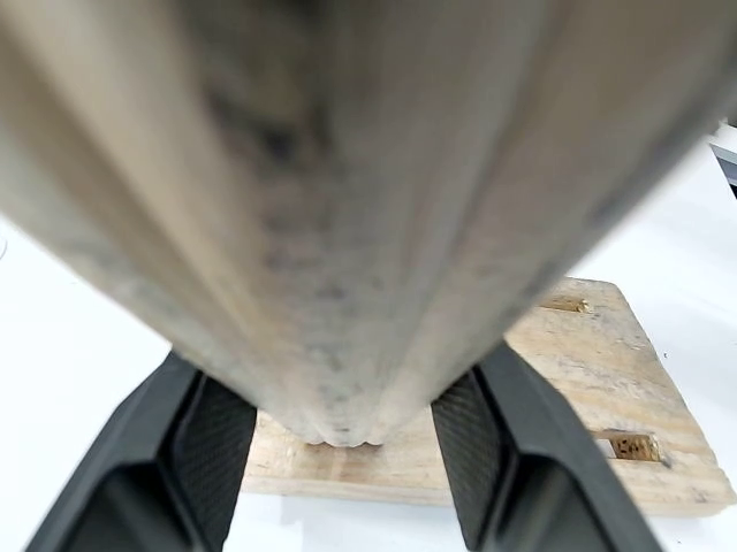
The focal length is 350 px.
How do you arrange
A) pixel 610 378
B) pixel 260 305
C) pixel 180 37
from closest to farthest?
pixel 180 37
pixel 260 305
pixel 610 378

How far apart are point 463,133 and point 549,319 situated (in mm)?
142

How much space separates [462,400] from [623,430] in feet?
0.320

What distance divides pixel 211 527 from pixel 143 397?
28 millimetres

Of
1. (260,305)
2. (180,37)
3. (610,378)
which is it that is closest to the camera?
(180,37)

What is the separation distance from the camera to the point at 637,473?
11.9 centimetres

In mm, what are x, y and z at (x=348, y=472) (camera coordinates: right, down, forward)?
(-6, 55, 107)

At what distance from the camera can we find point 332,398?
70mm

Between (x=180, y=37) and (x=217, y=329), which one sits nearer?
(x=180, y=37)

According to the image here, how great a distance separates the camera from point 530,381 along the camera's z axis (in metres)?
0.063

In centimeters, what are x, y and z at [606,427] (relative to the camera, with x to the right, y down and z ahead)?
(8.5, 4.8, 12.5)

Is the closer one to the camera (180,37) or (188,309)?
(180,37)

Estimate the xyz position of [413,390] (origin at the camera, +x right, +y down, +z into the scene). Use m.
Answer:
(0.009, 0.020, 0.072)

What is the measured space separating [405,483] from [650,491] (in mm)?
84

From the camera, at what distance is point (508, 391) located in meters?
0.061

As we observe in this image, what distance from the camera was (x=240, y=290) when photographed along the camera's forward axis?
4.4 centimetres

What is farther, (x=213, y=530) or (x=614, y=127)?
(x=213, y=530)

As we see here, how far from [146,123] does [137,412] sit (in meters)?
0.050

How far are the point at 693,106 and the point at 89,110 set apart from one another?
53 millimetres

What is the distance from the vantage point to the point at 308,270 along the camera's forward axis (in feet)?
0.134

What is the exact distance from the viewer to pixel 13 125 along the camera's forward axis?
0.095 feet

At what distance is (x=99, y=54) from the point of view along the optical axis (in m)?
0.025

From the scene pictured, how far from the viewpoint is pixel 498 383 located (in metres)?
0.062
